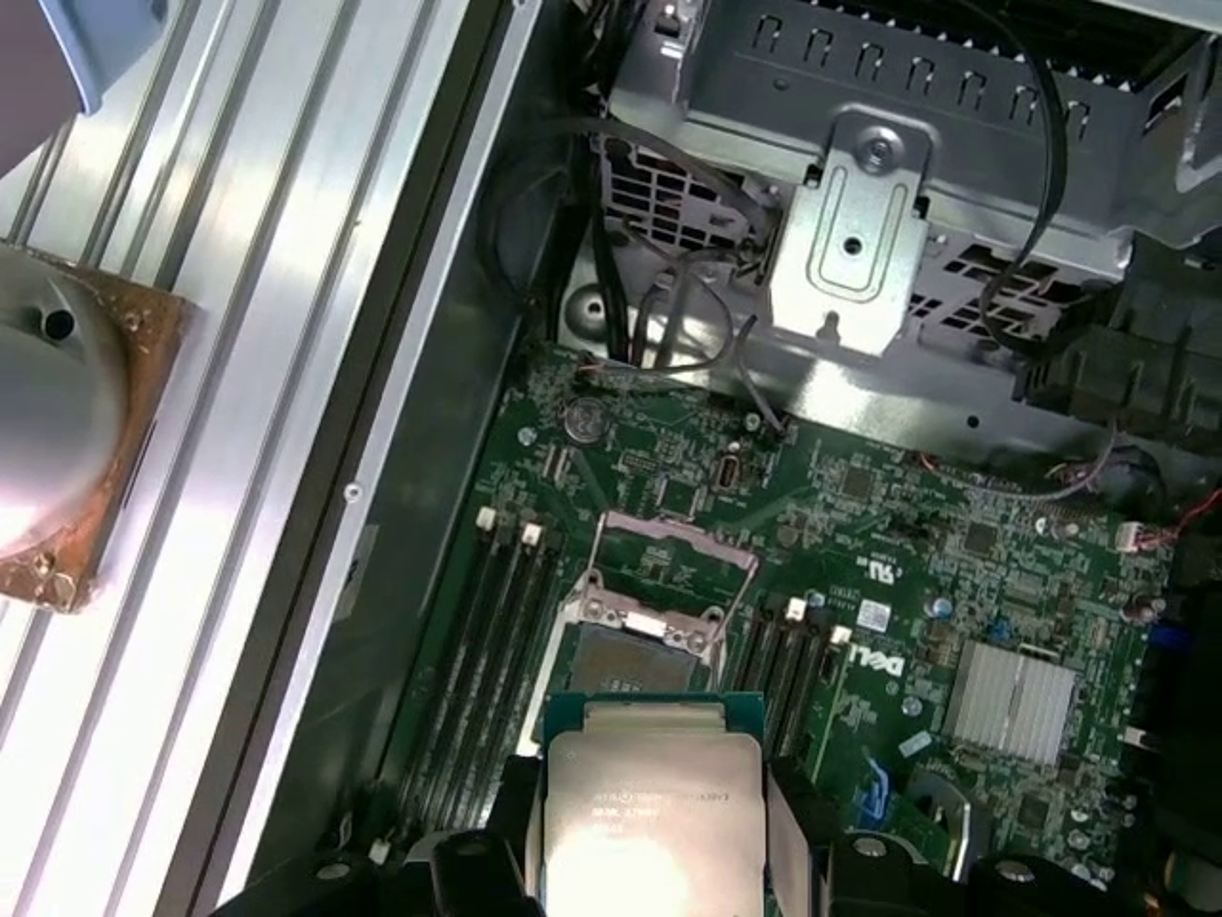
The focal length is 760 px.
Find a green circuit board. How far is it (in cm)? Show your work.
Position in the image: (913, 564)
Edges: (448, 571), (1119, 758)
Span in the image = sqrt((1119 - 448)**2 + (758 - 571)**2) = 697 px
True span ~ 30.0 cm
Depth = focal length * true span / span in the image = 760 * 30.0 / 697 = 32.7 cm
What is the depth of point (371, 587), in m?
0.245
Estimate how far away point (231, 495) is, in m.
0.349
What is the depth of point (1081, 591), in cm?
32.8
